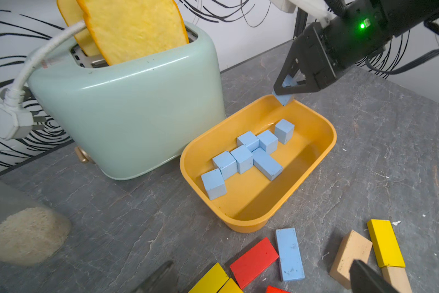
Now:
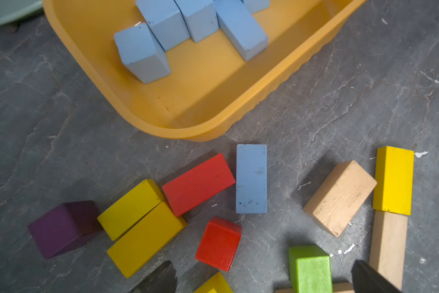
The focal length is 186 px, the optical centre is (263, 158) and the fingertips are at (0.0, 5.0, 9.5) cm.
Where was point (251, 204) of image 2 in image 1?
[293, 271]
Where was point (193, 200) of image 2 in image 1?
[252, 273]
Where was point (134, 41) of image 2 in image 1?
[213, 178]
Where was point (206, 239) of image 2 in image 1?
out of view
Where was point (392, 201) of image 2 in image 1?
[388, 257]
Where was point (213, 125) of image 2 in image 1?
[265, 218]
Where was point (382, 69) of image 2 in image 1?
[352, 174]
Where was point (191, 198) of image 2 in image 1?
[250, 272]
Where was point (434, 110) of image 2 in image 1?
[393, 194]
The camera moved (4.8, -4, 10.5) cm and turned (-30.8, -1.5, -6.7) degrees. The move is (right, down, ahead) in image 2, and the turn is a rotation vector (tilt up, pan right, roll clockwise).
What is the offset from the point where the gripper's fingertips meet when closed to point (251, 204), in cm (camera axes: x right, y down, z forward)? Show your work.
Same point in image 1: (293, 271)
Lens distortion: small, but non-square pixels can throw off triangulation
Depth ≈ 16.9 cm
Right of the camera ≈ -1.0 cm
Down from the camera ≈ 3.9 cm
Offset = (right, down, depth) − fingertips = (-1.0, 3.9, 16.9) − (0.0, 5.0, 9.5) = (-1.0, -1.1, 7.4) cm
Between the fingers? no
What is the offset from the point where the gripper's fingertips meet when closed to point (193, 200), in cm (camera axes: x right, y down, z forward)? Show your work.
Same point in image 1: (252, 273)
Lens distortion: small
With the camera's turn undone = (252, 273) rotated by (30.8, 1.5, 6.7) degrees = (252, 160)
Parallax in x = 252 − 193 = 59 px
Pixels from centre = 252 − 263 = -11 px
Depth = (focal length × move right − pixels from centre × move ahead) / parallax = (186 × 4.8 − (-11) × 10.5) / 59 = (892.8 − (-115.5)) / 59 = 1008.3 / 59 = 17.1 cm
Right of the camera ≈ -6.4 cm
Down from the camera ≈ 3.6 cm
Offset = (right, down, depth) − fingertips = (-6.4, 3.6, 17.1) − (0.0, 5.0, 9.5) = (-6.4, -1.4, 7.6) cm
Between the fingers? no
